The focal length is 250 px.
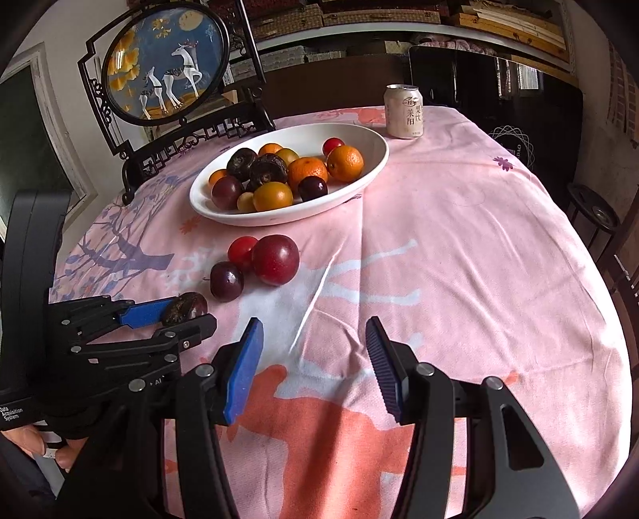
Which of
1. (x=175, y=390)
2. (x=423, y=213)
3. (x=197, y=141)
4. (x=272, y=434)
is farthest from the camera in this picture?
(x=197, y=141)

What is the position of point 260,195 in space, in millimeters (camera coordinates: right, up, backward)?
(-52, 62, -222)

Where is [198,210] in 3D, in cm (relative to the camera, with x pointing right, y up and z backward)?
(-12.5, 5.3, -23.6)

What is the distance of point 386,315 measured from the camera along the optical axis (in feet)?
0.509

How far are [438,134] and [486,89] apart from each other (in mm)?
2290

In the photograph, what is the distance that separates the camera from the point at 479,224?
19.1cm

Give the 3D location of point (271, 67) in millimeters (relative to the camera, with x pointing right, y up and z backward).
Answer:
(-224, 967, -934)

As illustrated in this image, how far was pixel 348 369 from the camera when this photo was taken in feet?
0.443

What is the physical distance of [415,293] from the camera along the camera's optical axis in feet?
0.528

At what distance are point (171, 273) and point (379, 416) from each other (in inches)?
9.14

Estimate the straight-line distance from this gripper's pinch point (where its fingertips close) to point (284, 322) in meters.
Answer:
0.046

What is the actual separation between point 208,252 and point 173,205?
0.159 m

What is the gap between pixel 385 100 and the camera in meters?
0.331

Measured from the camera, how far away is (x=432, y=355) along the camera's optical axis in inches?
5.06

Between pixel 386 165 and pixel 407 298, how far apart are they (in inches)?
7.63

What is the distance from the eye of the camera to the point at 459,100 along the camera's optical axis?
180.9cm

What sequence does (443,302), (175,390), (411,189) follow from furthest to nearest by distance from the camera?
(411,189)
(443,302)
(175,390)

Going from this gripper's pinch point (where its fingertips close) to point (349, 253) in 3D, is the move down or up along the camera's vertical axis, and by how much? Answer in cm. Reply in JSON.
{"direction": "up", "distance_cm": 4.3}

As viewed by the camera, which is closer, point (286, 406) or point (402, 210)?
point (286, 406)

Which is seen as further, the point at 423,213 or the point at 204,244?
the point at 204,244

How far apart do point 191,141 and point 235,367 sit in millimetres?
567

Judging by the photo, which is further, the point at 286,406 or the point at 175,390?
the point at 286,406

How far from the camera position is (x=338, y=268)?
7.51 inches

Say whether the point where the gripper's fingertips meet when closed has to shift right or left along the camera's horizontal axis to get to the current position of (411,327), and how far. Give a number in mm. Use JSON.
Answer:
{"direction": "right", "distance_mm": 59}

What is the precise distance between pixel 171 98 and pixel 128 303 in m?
0.486

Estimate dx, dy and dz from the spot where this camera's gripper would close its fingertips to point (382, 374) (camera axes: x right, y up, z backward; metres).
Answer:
(0.026, -0.010, 0.038)

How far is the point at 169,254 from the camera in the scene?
0.819 feet
